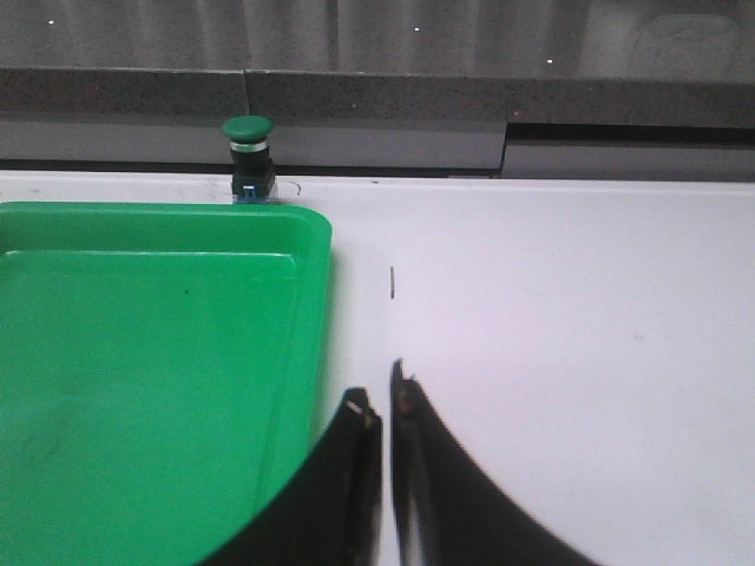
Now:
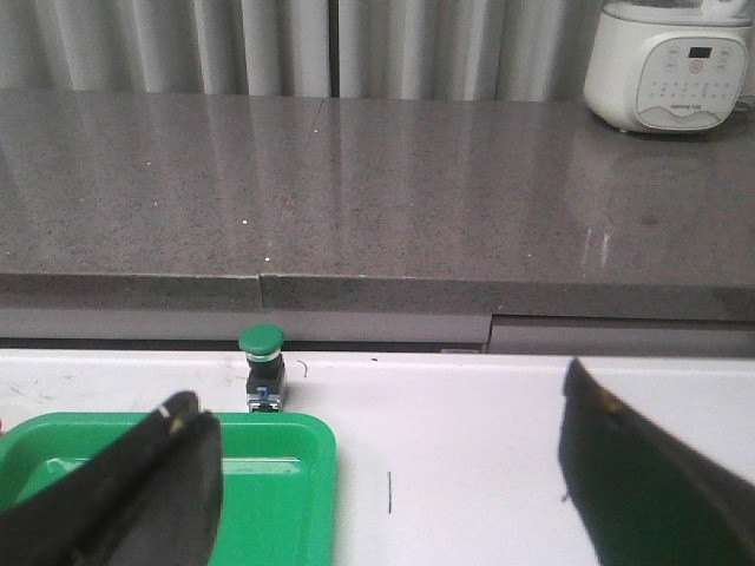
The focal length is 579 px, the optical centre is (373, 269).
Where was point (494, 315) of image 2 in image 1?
[509, 126]
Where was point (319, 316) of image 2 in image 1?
[313, 130]
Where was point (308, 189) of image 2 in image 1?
[301, 18]
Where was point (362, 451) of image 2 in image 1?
[361, 250]
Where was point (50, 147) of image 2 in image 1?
out of view
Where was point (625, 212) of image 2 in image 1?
[654, 36]
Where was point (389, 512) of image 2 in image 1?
[392, 297]
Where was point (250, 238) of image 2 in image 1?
[235, 47]
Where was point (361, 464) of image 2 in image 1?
[360, 260]
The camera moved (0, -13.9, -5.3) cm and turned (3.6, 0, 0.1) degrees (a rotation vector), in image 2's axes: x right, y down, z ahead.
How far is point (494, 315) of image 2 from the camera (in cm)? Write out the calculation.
In image 1: (509, 126)
Lens distortion: small
Corrected for the turn = (509, 126) rotated by (-3.6, 0, -0.1) degrees = (507, 164)
Parallax in y = 164 - 315 = -151 px
Pixels from centre = 164 - 269 = -105 px
Depth = (focal length * move down - pixels from centre * move ahead) / parallax = (579 * (-13.9) - (-105) * (-5.3)) / (-151) = (-8048.1 - 556.5) / (-151) = -8604.6 / (-151) = 57.0 cm
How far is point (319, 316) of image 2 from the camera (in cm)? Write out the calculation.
In image 1: (313, 130)
Lens distortion: small
Corrected for the turn = (313, 130) rotated by (-3.6, 0, -0.1) degrees = (314, 168)
Parallax in y = 168 - 316 = -148 px
Pixels from centre = 168 - 269 = -101 px
Depth = (focal length * move down - pixels from centre * move ahead) / parallax = (579 * (-13.9) - (-101) * (-5.3)) / (-148) = (-8048.1 - 535.3) / (-148) = -8583.4 / (-148) = 58.0 cm
